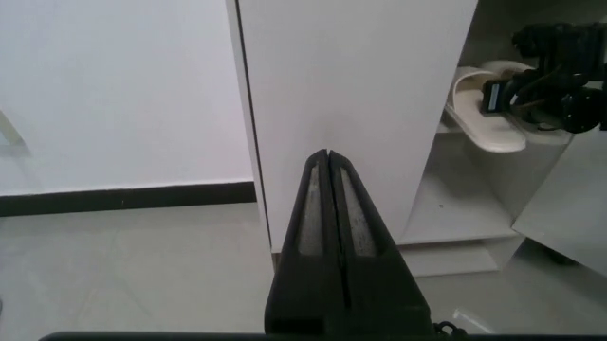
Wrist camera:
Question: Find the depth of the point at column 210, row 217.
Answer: Around 83.3cm

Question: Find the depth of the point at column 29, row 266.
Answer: Around 74.0cm

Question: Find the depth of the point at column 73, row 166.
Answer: Around 76.1cm

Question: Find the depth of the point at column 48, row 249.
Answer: Around 76.9cm

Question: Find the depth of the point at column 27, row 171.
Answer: Around 76.1cm

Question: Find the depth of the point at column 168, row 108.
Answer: Around 68.7cm

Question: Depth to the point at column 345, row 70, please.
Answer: Around 37.0cm

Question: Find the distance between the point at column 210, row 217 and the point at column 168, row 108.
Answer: Around 30.4cm

